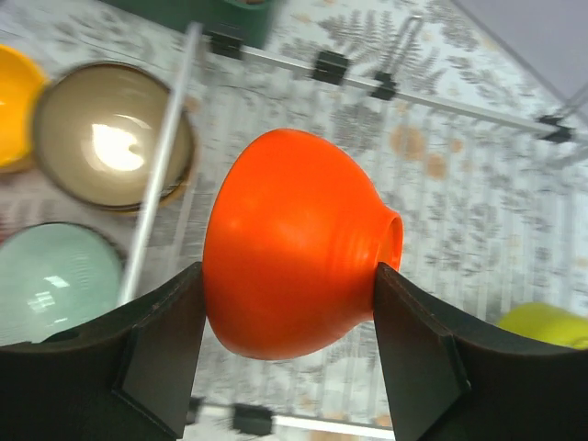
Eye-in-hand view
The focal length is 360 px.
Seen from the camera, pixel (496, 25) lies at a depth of 17.7 in.
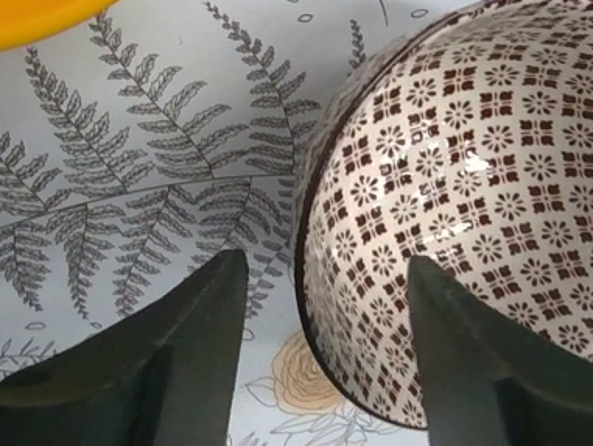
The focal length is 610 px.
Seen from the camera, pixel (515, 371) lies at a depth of 3.0 in.
